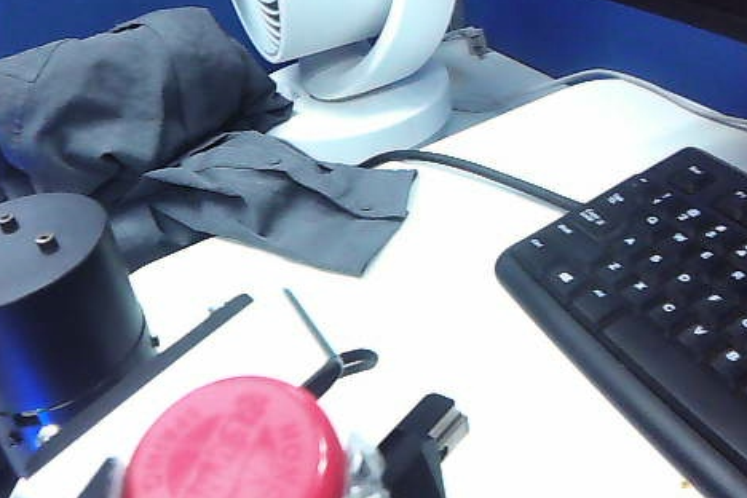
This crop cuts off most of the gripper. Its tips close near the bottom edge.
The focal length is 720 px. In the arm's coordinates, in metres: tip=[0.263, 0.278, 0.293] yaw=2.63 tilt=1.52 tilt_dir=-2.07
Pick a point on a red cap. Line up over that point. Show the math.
Red cap: at (237, 482)
Spot straight below the gripper: (233, 474)
Gap right in the picture ~ 0.002 m
Gap up in the picture ~ -0.003 m
Picture right, in the arm's axes = (cos(yaw), sin(yaw)) = (cos(2.63), sin(2.63)) = (-0.872, 0.490)
Picture up, in the arm's axes = (-sin(yaw), cos(yaw)) = (-0.490, -0.872)
Move = gap right * picture right + gap up * picture up = 0.002 * (-0.872, 0.490) + (-0.003) * (-0.490, -0.872) = (0.000, 0.004) m
Goal = tip + move = (0.263, 0.278) + (0.000, 0.004) = (0.263, 0.282) m
Distance to move = sqrt(0.000**2 + 0.004**2) = 0.004 m
Lined up before moving (within 0.02 m)? 0.004 < 0.02, so yes
